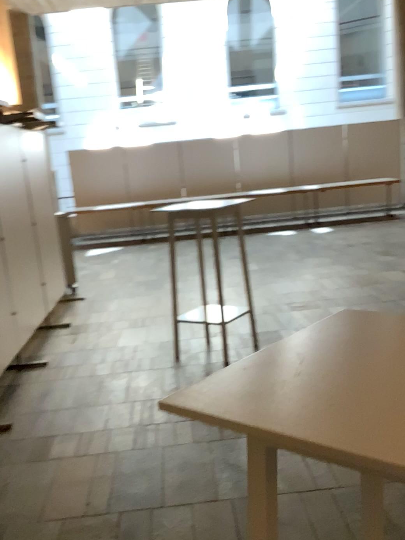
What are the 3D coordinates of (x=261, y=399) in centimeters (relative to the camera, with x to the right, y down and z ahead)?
(9, 19, 92)

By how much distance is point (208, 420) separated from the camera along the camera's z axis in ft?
2.99

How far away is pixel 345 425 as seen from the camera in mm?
803

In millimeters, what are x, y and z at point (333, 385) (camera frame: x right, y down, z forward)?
(198, 174, 943)

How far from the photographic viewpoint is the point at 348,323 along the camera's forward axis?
1.26 meters

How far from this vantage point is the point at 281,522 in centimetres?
256

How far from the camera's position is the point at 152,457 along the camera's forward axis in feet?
10.7

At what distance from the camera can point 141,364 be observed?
15.5 feet

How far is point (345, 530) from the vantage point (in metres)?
2.53

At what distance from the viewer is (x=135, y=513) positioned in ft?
9.02

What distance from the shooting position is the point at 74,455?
3372 millimetres
